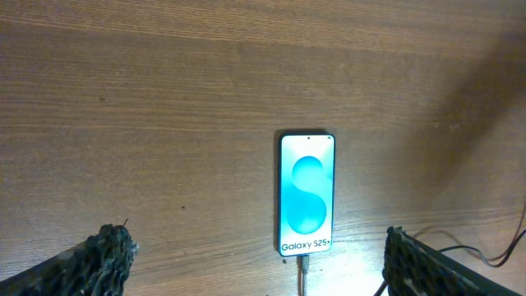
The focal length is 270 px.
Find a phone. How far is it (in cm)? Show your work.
Position in the image: (307, 150)
Edge pixels: (306, 135), (306, 253)
Apparent size = 253 − 135 = 118 px
Actual size ≈ 15.6 cm
Depth = focal length × actual size / apparent size = 270 × 15.6 / 118 = 35.7 cm
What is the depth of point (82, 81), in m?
0.271
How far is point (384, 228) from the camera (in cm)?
39.3
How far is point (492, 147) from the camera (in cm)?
44.2
